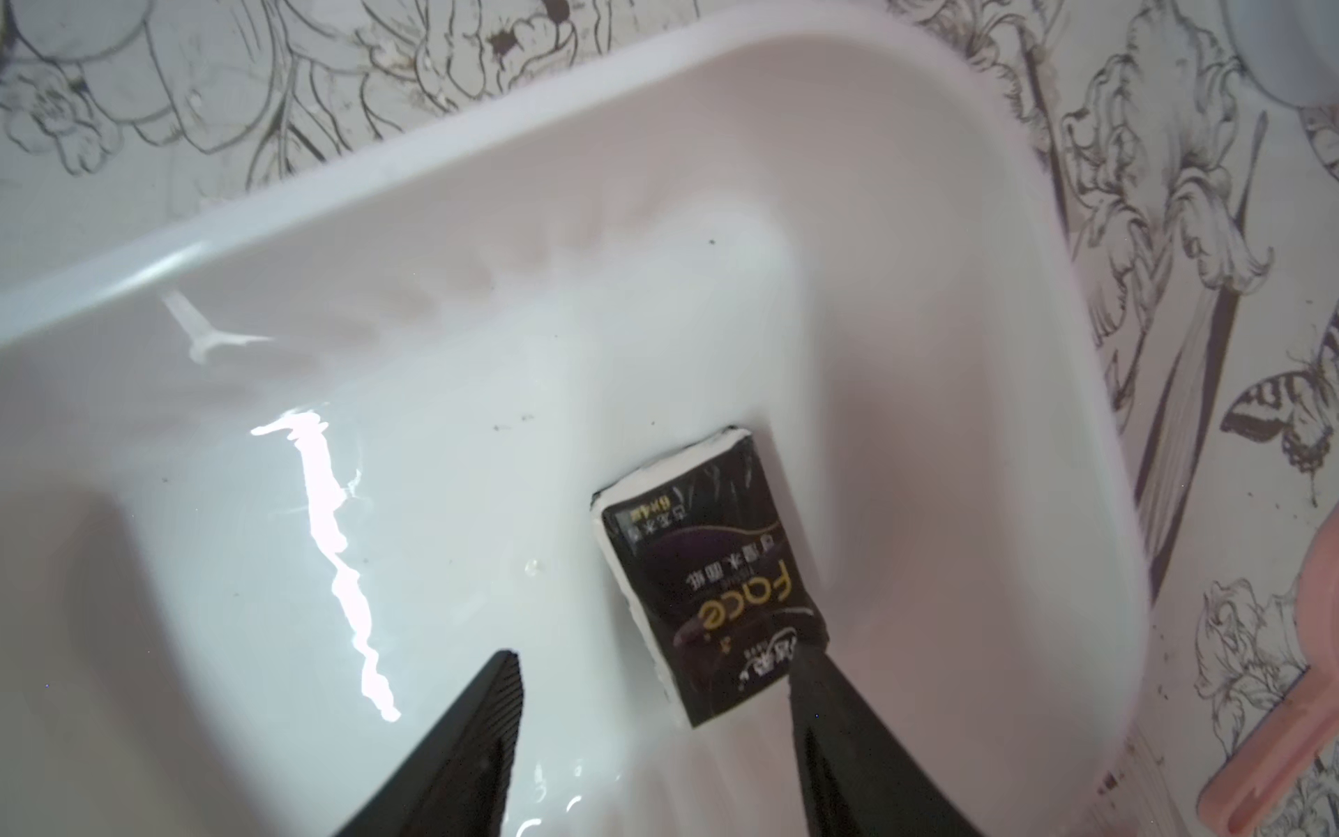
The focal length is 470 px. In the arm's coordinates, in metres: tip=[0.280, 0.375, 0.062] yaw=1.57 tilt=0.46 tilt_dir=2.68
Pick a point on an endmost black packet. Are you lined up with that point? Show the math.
Endmost black packet: at (690, 533)
Where the gripper would land: (638, 612)
Offset right in the picture ≈ 0.013 m
Offset up in the picture ≈ 0.019 m
Picture right, in the arm's axes = (cos(yaw), sin(yaw)) = (cos(1.57), sin(1.57)) = (0.001, 1.000)
Picture up, in the arm's axes = (-sin(yaw), cos(yaw)) = (-1.000, 0.001)
Move = offset right * picture right + offset up * picture up = 0.013 * (0.001, 1.000) + 0.019 * (-1.000, 0.001) = (-0.019, 0.013) m
New position = tip + move = (0.280, 0.375) + (-0.019, 0.013) = (0.261, 0.388) m
Length of the move = sqrt((-0.019)^2 + 0.013^2) = 0.023 m
Lined up (within 0.02 m)? 0.023 >= 0.02, so no
